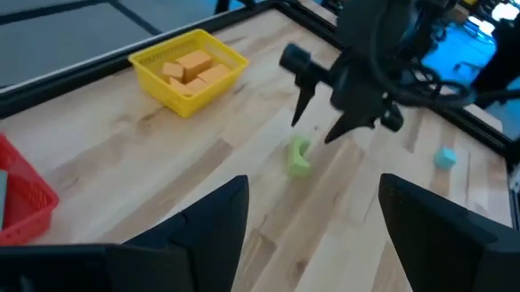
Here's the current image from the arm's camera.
- If the photo is cropped starting at the lower edge, would the light green block at column 297, row 165 be removed before the orange cube at column 194, row 60?
a: no
b: yes
- b: yes
- Suppose the gripper picks items starting from the bottom of the frame and working up. Which of the light green block at column 297, row 165 or the orange cube at column 194, row 60 does it pick second?
a: the light green block
b: the orange cube
- b: the orange cube
- To close the gap between the light green block at column 297, row 165 and the orange cube at column 194, row 60 by moving only the orange cube at column 194, row 60, which way should the arm slide it in the image, left or right?
a: right
b: left
- a: right
- Is the orange cube at column 194, row 60's pixel column index in the image higher than the light green block at column 297, row 165's?
a: yes
b: no
- b: no
